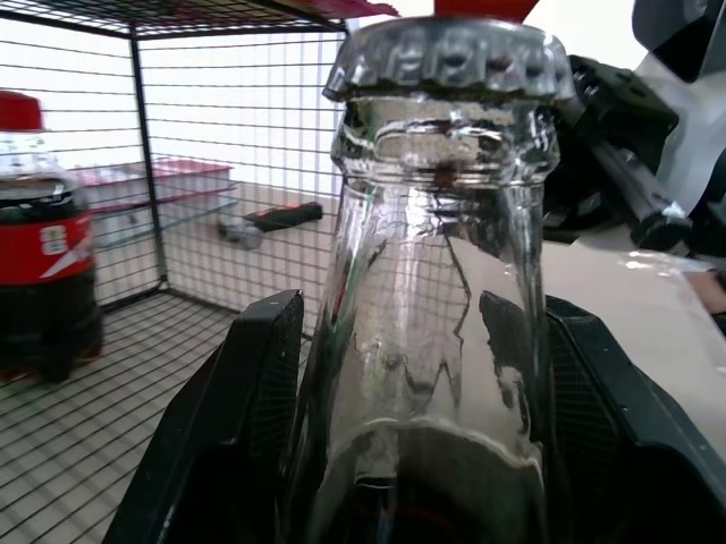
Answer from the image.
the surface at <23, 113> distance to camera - 215 millimetres
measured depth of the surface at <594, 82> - 132 millimetres
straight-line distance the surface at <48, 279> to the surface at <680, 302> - 498 millimetres
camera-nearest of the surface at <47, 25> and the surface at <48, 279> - the surface at <48, 279>
